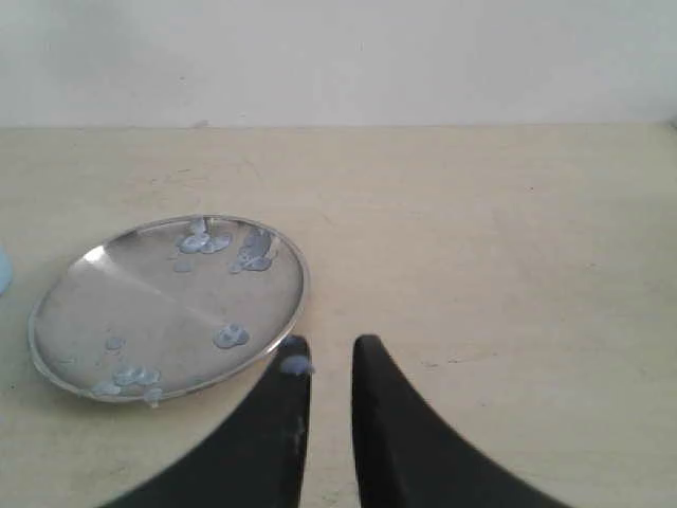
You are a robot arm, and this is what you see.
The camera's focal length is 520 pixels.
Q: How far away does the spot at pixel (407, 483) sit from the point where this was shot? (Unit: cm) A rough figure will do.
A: 6
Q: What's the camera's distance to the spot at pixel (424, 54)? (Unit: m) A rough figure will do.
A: 0.61
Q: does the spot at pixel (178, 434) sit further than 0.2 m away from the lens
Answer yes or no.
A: yes
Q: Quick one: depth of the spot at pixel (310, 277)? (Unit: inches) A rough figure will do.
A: 17
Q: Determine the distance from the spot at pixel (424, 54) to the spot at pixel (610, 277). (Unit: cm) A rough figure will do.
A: 33
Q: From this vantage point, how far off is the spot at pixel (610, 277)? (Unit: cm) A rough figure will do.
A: 41
